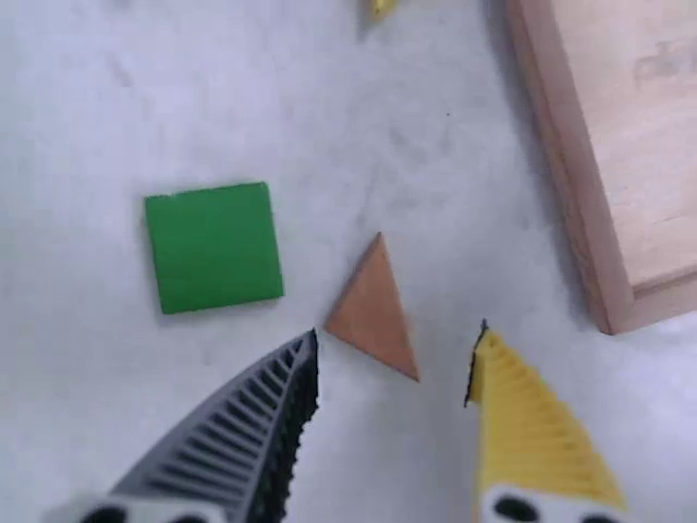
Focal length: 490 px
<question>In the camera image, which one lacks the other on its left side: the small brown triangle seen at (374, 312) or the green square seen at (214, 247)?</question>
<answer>the green square</answer>
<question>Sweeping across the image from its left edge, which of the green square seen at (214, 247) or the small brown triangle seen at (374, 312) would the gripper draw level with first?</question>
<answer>the green square</answer>
